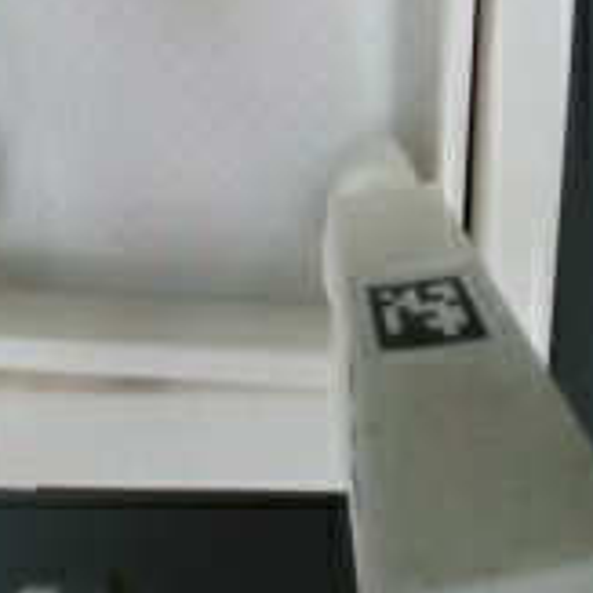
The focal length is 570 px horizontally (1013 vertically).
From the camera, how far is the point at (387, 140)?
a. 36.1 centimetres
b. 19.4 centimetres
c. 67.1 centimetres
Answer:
b.
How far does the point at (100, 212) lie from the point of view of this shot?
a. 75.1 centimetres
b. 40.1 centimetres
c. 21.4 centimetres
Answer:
c.
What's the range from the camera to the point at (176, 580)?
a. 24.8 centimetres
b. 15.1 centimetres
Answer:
a.
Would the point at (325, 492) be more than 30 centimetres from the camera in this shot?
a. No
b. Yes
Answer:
a.
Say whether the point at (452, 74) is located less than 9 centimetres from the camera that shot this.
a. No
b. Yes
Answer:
a.
